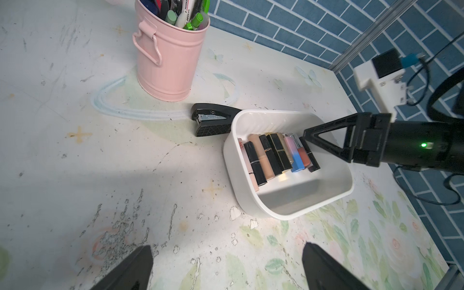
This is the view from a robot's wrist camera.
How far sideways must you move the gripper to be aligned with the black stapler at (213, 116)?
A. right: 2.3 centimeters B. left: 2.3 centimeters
B
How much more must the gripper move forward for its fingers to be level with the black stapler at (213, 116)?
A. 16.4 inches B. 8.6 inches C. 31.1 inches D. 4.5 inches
B
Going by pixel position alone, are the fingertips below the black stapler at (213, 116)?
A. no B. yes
B
